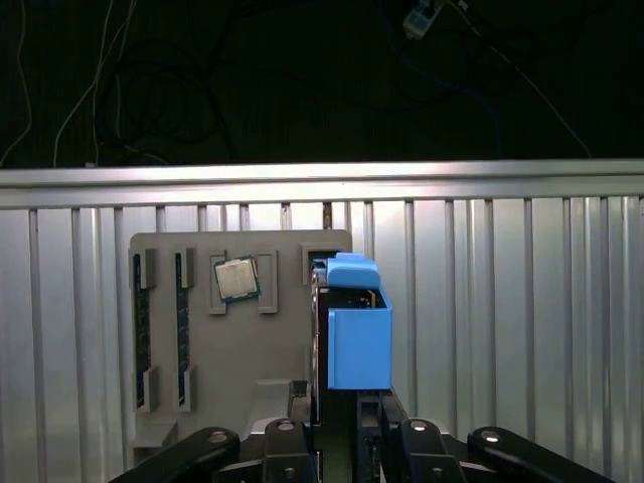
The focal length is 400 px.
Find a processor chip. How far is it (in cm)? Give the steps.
Location: (235, 274)
Endpoints: (218, 282), (256, 275)
Apparent size = sqrt((256 - 218)^2 + (282 - 275)^2) = 39 px
Physical size: about 3.5 cm
Distance = focal length * physical size / apparent size = 400 * 3.5 / 39 = 35.9 cm
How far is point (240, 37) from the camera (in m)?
1.193
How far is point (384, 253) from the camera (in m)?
0.388
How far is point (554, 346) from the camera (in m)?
0.396
